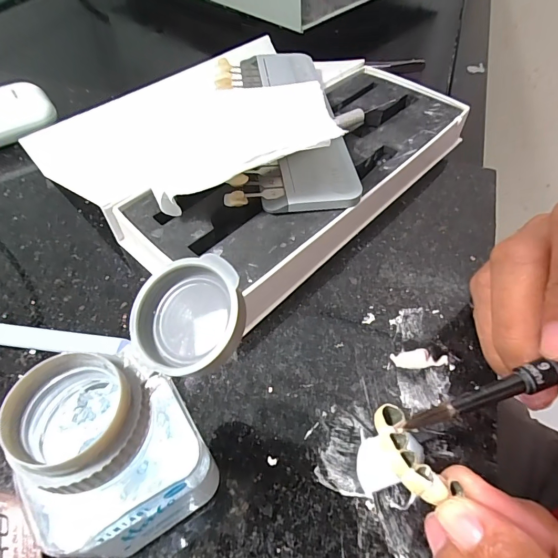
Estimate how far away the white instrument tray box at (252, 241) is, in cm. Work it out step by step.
Edges: (20, 142), (468, 106)
True size ≈ 27.3 cm
Apparent size = sqrt((468 - 20)^2 + (142 - 106)^2) = 449 px
Focal length ≈ 380 px
Distance = focal length * true size / apparent size = 380 * 27.3 / 449 = 23.1 cm
